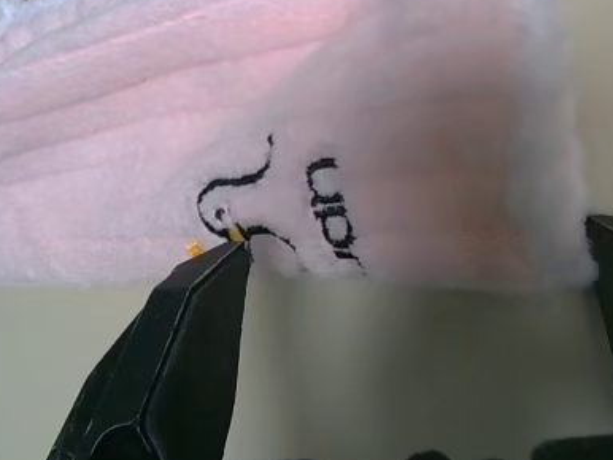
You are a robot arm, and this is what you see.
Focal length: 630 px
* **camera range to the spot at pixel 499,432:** 5 inches.
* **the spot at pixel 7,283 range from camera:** 9 inches.
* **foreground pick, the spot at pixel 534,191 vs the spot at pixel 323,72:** The spot at pixel 534,191.
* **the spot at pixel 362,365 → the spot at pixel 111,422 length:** 3 inches.
